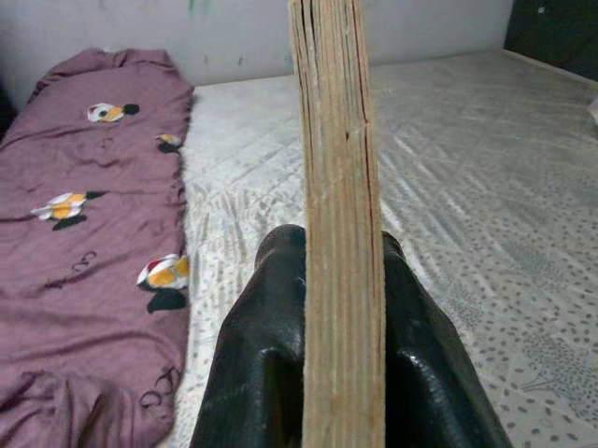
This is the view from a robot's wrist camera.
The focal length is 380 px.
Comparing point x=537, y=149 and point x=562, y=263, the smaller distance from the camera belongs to point x=562, y=263.
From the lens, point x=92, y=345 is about 47.3 cm away.
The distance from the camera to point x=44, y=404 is 38.1 cm.
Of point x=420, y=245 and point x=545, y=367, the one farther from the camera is point x=420, y=245.
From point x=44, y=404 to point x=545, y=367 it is 53.9 cm.
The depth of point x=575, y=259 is 56.3 cm.
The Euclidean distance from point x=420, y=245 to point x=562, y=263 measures 20.1 cm.
